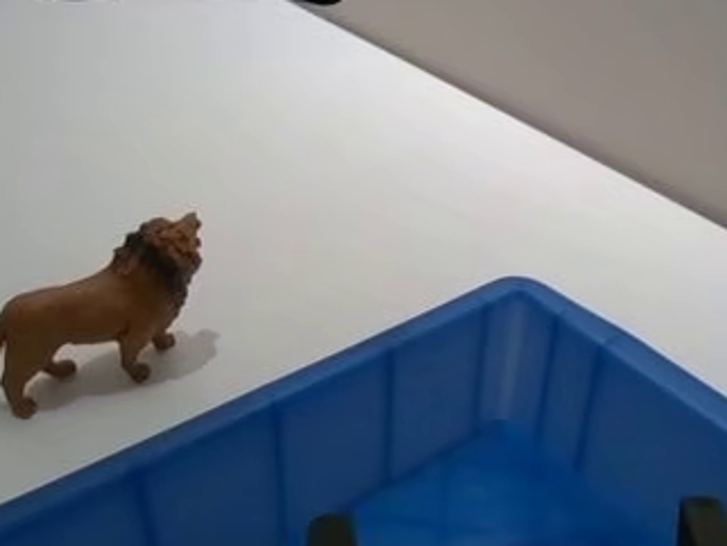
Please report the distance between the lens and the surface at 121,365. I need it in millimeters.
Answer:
That's 411 millimetres.
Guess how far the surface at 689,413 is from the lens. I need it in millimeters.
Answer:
I'd estimate 289 millimetres.
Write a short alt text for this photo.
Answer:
A toy lion stands on a white surface beside a blue plastic bin.
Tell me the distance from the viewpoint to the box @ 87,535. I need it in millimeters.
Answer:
Estimated at 262 millimetres.
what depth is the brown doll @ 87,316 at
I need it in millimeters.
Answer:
It's 375 millimetres away.
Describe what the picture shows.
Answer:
A brown lion figurine with a dark mane stands on a white tabletop next to a blue plastic container, with dark gripper tips showing at the bottom edge.
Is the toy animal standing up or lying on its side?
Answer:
It is standing upright on its feet.
